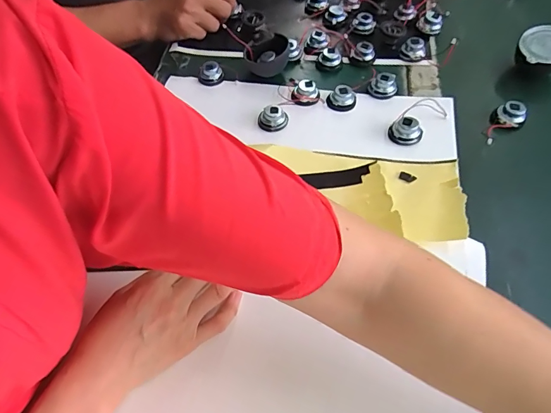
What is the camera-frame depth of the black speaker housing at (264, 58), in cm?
52.4
